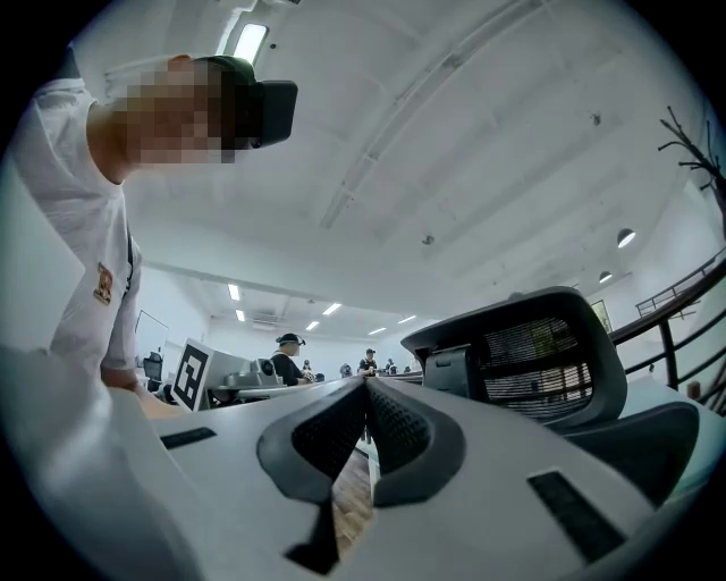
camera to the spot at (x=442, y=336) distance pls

~23.8 cm

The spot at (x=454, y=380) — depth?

~18.1 cm

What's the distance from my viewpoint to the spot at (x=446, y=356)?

~21.1 cm

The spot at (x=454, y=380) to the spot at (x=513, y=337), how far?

~9.8 cm

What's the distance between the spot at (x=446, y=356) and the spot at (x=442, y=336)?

~3.5 cm

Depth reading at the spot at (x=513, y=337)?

~17.8 cm

